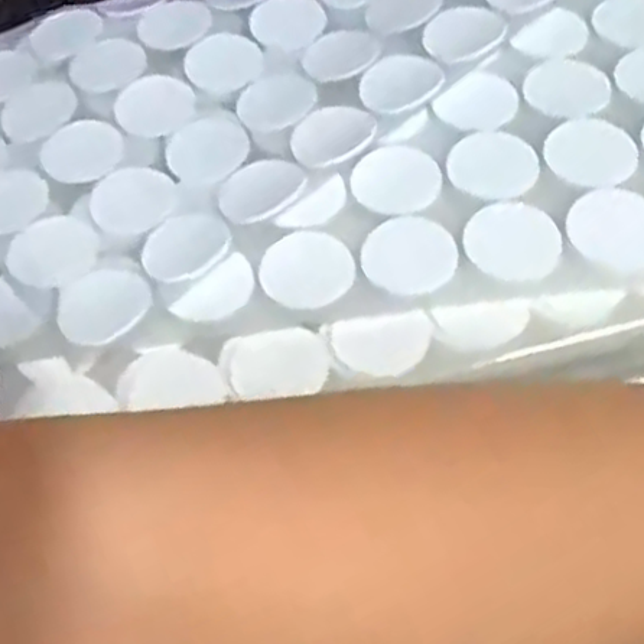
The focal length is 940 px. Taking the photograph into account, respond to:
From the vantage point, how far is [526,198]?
0.285 metres

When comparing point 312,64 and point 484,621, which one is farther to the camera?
point 312,64

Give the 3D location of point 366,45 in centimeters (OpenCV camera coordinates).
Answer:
(1.5, -9.6, 32.3)

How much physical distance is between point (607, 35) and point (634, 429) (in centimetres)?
16.4

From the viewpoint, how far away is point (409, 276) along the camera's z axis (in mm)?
277

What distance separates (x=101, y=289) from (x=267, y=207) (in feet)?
0.185

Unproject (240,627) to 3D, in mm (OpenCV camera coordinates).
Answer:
(-16, 60, 188)

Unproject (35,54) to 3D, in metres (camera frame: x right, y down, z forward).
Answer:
(-0.108, -0.101, 0.350)

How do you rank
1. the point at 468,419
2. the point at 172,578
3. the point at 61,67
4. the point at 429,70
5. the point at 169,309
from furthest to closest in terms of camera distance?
the point at 61,67 → the point at 429,70 → the point at 169,309 → the point at 468,419 → the point at 172,578

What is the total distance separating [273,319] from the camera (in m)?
0.277

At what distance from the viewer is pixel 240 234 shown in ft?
0.941

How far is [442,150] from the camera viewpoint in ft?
0.981

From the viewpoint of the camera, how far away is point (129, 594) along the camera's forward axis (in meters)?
0.181

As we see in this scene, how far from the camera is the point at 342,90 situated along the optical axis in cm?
31.3

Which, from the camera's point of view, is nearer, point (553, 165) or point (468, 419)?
point (468, 419)

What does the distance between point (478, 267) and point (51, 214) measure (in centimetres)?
13.7

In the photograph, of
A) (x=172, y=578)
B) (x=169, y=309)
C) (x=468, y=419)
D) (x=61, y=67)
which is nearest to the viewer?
(x=172, y=578)

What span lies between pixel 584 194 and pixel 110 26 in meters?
0.185

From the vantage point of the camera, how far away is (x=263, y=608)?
0.619 feet

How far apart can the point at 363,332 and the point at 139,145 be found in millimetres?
105

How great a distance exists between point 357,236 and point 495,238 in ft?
0.136

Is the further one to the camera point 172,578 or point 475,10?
point 475,10

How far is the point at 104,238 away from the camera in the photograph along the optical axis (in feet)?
0.964
